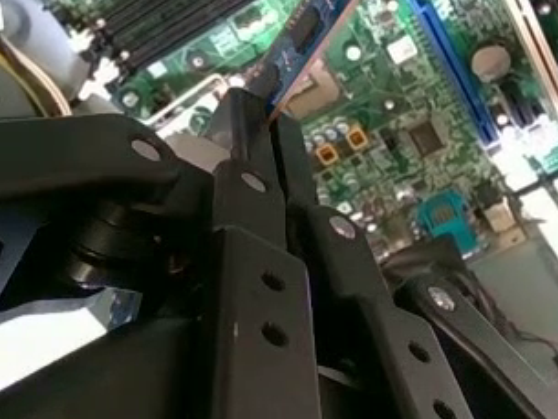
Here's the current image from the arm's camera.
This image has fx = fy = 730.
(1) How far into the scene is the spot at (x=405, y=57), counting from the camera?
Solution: about 38.2 centimetres
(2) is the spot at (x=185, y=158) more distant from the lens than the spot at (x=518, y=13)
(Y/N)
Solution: N
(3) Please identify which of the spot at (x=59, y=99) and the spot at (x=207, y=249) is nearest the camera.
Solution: the spot at (x=207, y=249)
